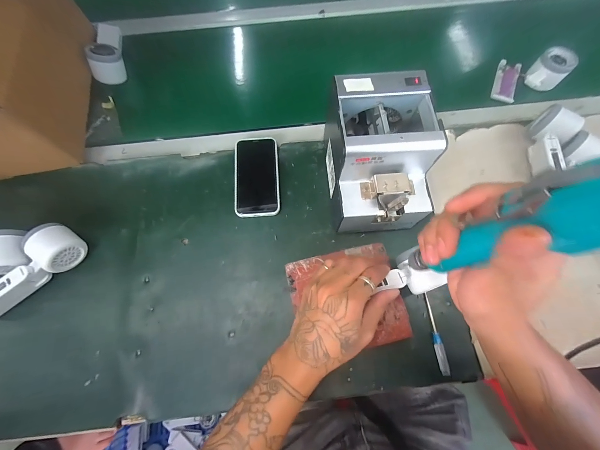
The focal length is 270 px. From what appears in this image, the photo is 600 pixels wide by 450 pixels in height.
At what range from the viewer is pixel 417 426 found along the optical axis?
0.46 metres

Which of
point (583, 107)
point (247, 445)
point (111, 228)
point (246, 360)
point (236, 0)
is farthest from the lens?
point (236, 0)

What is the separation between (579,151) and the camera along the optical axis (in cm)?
42.1

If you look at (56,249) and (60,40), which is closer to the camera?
(56,249)

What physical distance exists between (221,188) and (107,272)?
222 mm

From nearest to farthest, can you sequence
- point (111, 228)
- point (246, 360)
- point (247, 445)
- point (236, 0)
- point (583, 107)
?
point (247, 445), point (246, 360), point (111, 228), point (583, 107), point (236, 0)

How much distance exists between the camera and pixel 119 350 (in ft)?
1.25

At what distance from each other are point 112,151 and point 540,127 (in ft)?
2.46

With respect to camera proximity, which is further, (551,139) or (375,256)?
(551,139)

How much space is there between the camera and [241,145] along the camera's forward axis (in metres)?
0.47

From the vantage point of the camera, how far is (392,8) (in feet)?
2.05

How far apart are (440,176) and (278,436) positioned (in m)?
0.42

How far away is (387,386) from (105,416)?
486mm

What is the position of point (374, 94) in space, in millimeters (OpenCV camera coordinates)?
(96, -168, 344)

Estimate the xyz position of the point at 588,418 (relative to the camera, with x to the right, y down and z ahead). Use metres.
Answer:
(0.252, 0.169, 0.232)

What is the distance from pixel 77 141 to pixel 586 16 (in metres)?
1.58

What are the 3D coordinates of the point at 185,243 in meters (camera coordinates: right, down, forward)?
(-0.184, 0.030, 0.427)

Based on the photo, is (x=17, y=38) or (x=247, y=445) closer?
(x=247, y=445)

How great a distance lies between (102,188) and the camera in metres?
0.45

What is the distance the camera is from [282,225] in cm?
43.6

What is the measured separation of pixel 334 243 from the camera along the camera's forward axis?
0.42 metres

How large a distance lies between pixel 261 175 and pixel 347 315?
28.0 centimetres

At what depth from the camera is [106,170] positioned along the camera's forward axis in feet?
1.49
